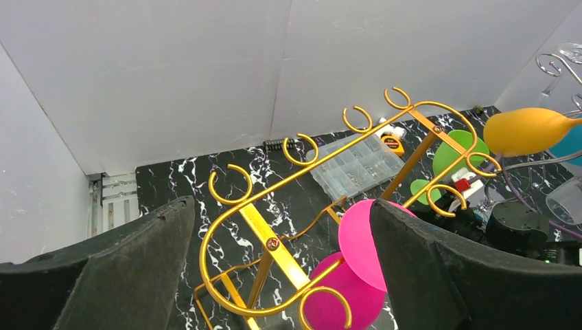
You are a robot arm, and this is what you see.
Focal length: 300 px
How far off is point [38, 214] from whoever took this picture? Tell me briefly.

About 40.5 cm.

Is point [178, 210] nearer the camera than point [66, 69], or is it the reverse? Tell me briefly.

Point [178, 210] is the nearer one.

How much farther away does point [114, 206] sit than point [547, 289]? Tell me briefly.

My estimate is 55.3 cm.

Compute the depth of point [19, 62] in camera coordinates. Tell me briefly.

Its depth is about 42.3 cm.

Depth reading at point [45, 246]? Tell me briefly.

Approximately 40.9 cm.

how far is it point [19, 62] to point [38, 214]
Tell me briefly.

I get 22.1 cm.

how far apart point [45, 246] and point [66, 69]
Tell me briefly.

The distance is about 26.3 cm.

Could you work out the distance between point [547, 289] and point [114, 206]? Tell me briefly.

~68.1 cm

